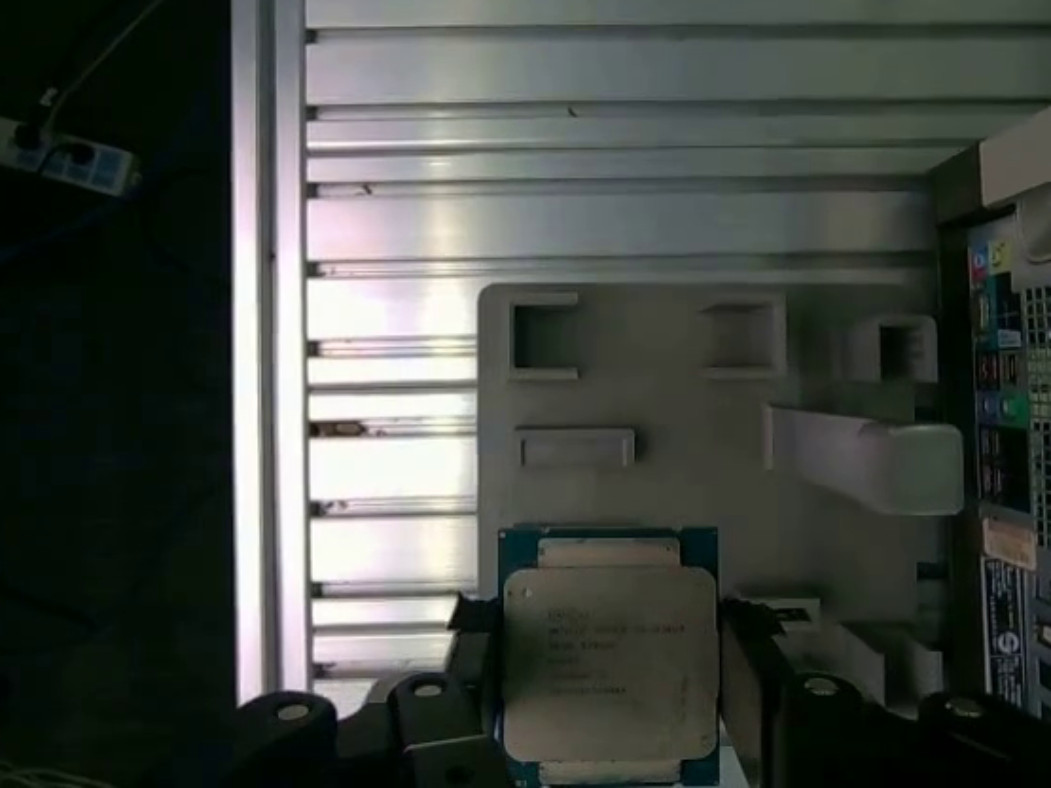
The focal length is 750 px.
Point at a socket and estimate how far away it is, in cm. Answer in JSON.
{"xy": [101, 167], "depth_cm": 116.1}
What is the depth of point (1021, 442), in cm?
32.8
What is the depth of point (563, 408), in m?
0.368
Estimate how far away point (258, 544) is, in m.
0.366
